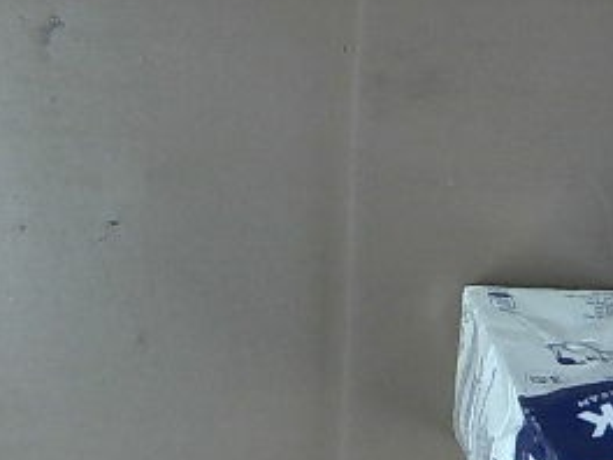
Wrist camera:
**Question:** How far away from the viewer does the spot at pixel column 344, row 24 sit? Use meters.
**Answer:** 0.423 m

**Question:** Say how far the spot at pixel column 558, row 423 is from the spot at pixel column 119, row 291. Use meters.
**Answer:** 0.198 m

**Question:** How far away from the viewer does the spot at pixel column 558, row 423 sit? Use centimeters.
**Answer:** 33.3 cm

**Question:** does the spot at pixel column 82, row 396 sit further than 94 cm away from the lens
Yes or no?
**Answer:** no

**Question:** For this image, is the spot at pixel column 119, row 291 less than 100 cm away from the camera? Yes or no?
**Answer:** yes

